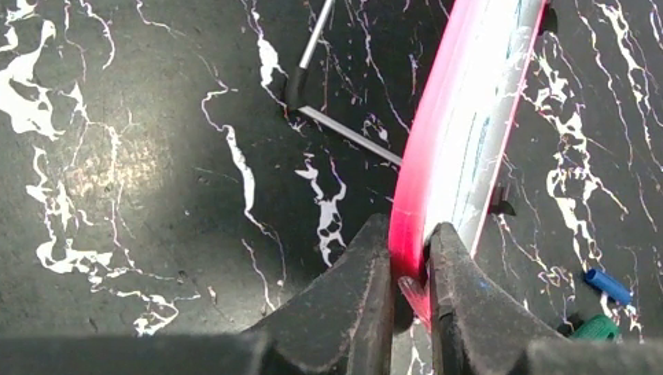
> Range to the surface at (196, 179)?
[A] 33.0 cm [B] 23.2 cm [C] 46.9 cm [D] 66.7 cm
A
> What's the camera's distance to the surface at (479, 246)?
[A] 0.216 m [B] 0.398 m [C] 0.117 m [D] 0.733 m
B
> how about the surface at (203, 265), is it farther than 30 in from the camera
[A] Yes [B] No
B
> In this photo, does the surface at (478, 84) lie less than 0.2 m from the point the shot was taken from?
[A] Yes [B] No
A
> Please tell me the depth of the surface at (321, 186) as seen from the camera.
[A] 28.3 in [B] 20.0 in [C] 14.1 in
C
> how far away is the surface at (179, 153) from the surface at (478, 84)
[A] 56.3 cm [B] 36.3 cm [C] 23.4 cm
C
